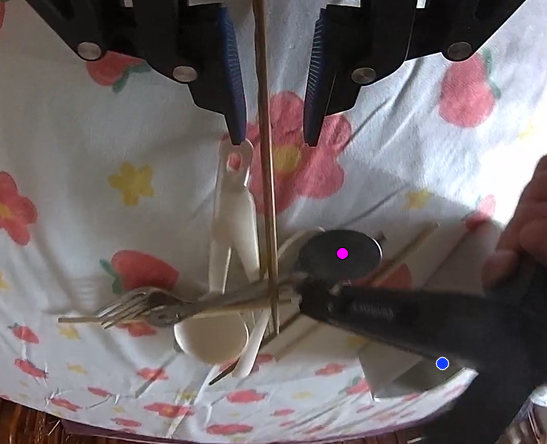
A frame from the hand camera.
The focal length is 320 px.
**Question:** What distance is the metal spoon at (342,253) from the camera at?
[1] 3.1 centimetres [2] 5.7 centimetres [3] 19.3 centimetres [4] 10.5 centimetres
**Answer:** 3

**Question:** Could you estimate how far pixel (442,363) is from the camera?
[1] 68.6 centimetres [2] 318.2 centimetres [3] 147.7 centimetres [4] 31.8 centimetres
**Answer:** 4

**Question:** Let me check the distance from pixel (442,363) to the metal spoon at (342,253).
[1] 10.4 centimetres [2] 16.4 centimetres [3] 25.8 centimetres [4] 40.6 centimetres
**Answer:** 3

